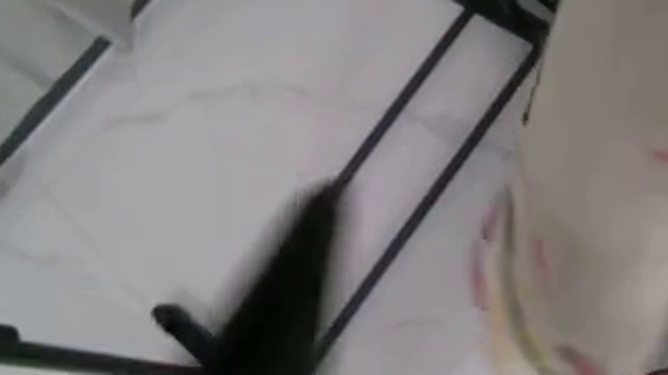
The camera's distance to the spot at pixel (102, 22) is greater than its distance to the spot at pixel (363, 208) by 0.23 m.
Checking the spot at pixel (414, 329) against the spot at pixel (225, 206), the one with less depth is the spot at pixel (414, 329).
In camera coordinates, the spot at pixel (64, 54) has a depth of 1.38 m.
Between the spot at pixel (111, 58) and the spot at pixel (314, 123), the more distant from the lens is the spot at pixel (111, 58).
The real-world distance between the spot at pixel (363, 208) and the spot at pixel (314, 123) is approximately 0.18 m.
